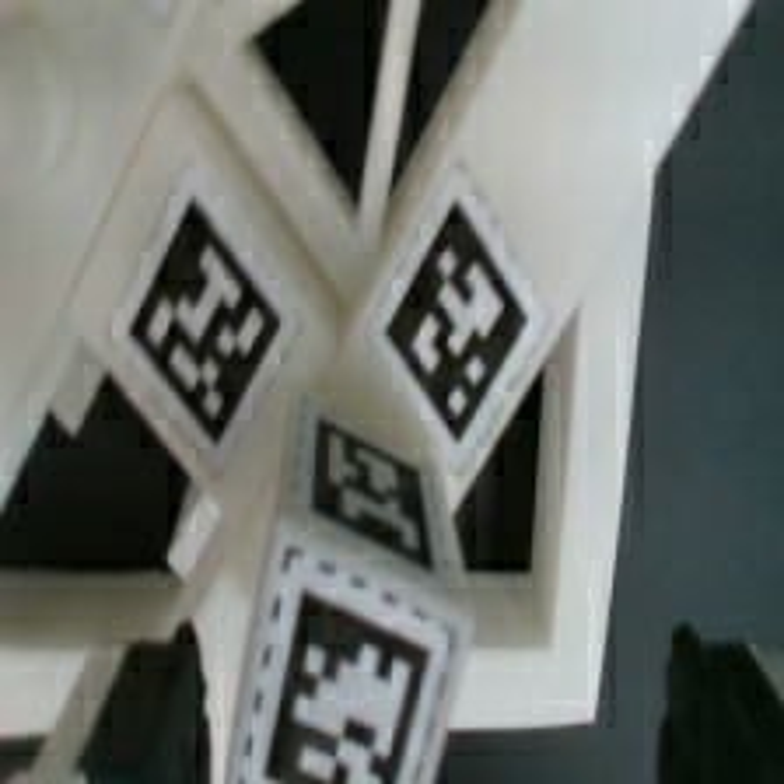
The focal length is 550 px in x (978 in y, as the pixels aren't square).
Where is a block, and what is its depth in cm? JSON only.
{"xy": [358, 642], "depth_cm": 8.0}
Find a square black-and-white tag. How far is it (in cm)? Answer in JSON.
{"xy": [201, 320], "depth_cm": 10.0}
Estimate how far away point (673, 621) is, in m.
0.240
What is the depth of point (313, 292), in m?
0.103
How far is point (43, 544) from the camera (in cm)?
21.5
